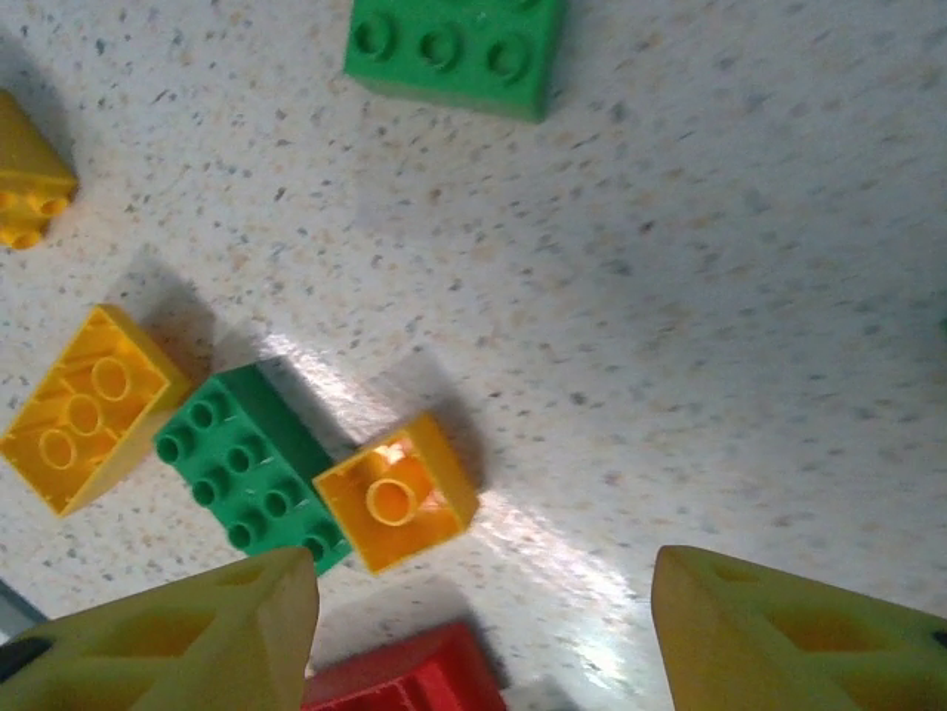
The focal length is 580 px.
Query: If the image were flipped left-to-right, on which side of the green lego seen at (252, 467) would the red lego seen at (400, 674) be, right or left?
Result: left
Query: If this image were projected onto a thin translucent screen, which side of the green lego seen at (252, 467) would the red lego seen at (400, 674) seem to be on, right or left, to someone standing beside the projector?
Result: right
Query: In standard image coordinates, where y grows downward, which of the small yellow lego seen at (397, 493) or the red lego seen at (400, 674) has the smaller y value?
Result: the small yellow lego
